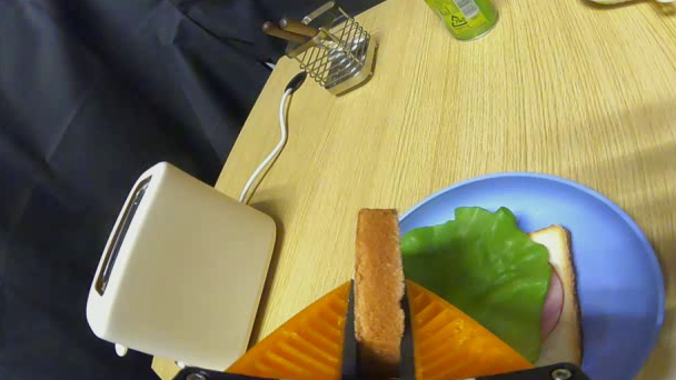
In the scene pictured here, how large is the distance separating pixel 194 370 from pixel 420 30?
19.13 inches

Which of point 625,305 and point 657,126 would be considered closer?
point 625,305

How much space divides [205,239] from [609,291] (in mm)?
321

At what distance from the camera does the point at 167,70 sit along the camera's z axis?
0.896 metres

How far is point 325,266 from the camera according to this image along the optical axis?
13.43 inches

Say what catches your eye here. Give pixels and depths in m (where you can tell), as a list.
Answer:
- blue plate (619, 260): 0.149 m
- cream toaster (182, 269): 0.304 m
- small wire basket (331, 48)
- leafy greens (476, 265): 0.197 m
- light wood-grain table (572, 91): 0.233 m

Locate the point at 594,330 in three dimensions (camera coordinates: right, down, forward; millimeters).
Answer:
(130, 94, 146)

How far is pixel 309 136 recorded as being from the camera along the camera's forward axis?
0.495 meters

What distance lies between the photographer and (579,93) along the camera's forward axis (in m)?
0.226

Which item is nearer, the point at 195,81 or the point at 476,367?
the point at 476,367

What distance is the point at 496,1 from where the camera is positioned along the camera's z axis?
0.348 m

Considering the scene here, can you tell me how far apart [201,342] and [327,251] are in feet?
0.536

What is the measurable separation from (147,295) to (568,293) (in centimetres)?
30.7

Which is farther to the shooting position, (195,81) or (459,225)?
(195,81)

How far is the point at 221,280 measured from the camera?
0.333m

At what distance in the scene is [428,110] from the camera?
0.348 metres

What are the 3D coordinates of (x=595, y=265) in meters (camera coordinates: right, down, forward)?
(0.138, 0.054, 0.161)

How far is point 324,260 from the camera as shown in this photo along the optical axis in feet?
1.139
